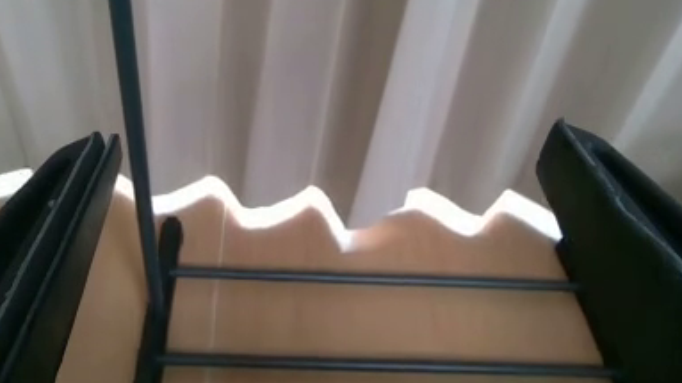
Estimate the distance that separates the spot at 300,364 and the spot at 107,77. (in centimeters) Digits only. 57.5
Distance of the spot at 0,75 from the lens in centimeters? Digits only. 93.4
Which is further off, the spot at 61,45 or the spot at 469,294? spot at 469,294
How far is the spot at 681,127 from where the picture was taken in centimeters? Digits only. 111.3
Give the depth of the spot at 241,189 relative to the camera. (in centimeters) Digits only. 110.2
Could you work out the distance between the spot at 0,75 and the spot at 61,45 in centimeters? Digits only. 12.5
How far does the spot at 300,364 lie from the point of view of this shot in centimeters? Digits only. 92.8
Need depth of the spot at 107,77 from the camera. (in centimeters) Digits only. 96.4
